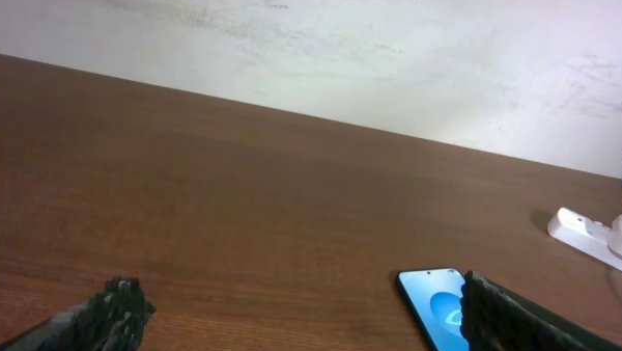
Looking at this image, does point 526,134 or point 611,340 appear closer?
point 611,340

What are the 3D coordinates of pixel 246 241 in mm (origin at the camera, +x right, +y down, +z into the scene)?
(-64, 66, 334)

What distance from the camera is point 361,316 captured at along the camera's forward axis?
0.957 ft

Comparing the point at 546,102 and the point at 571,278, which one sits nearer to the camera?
the point at 571,278

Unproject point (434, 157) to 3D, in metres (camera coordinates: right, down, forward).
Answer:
(0.216, -0.032, 0.589)

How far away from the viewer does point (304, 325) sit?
0.27 metres

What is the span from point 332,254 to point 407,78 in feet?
1.24

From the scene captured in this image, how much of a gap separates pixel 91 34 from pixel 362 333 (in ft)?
2.00

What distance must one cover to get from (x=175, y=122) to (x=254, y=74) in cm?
16.5

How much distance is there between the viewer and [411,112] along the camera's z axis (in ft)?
2.04

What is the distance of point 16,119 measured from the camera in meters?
0.42

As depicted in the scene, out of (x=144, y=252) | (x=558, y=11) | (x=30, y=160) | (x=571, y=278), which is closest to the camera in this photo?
(x=144, y=252)

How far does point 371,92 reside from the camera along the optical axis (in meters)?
0.60

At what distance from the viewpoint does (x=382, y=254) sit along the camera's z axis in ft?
1.18

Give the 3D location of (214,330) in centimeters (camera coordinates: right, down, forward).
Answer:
(-7.3, 11.7, 25.2)

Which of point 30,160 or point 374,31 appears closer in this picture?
point 30,160

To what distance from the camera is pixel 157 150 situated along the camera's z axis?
1.406 feet

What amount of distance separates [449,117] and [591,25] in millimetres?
249

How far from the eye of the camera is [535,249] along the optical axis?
16.89 inches

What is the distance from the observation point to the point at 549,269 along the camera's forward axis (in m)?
0.40

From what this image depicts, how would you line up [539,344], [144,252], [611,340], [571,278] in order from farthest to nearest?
[571,278] → [611,340] → [144,252] → [539,344]

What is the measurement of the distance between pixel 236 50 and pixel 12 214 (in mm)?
389

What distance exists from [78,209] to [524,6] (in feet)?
2.18
